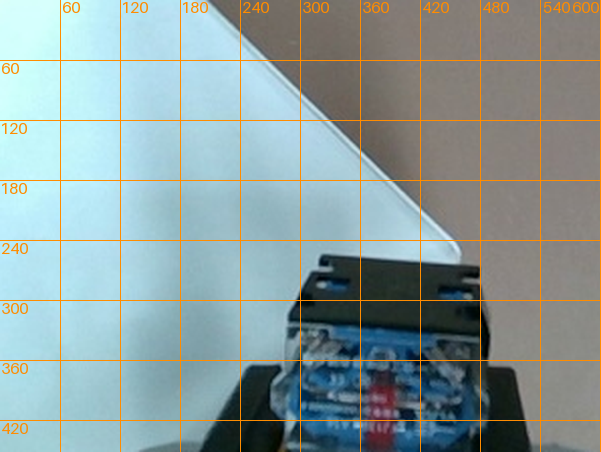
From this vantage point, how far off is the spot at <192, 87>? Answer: 37.7 cm
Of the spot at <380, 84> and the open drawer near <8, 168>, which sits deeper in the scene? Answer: The spot at <380, 84>
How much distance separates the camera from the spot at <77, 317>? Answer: 39.0 cm
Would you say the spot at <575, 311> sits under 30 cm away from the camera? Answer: No
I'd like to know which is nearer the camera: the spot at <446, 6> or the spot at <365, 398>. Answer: The spot at <365, 398>
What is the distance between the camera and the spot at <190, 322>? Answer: 38.0 cm
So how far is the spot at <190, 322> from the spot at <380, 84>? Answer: 19.1 cm
